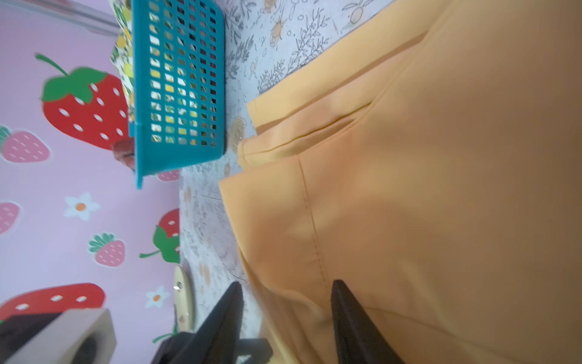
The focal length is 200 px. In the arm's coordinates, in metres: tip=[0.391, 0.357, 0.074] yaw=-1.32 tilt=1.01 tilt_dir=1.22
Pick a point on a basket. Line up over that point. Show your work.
Basket: at (178, 28)
Going straight down, the gripper lands at: (353, 266)
Offset right in the picture ~ -0.179 m
Offset up in the picture ~ 0.214 m
Picture right, in the arm's axes = (cos(yaw), sin(yaw)) = (cos(-1.32), sin(-1.32)) = (0.248, -0.969)
Picture up, in the arm's axes = (-sin(yaw), cos(yaw)) = (0.969, 0.248)
Move = offset right * picture right + offset up * picture up = -0.179 * (0.248, -0.969) + 0.214 * (0.969, 0.248) = (0.163, 0.227) m
Goal = tip + move = (0.391, 0.357) + (0.163, 0.227) = (0.554, 0.584) m
Length of the move = sqrt(0.163**2 + 0.227**2) = 0.279 m
Already lined up (within 0.02 m)? 0.279 >= 0.02, so no
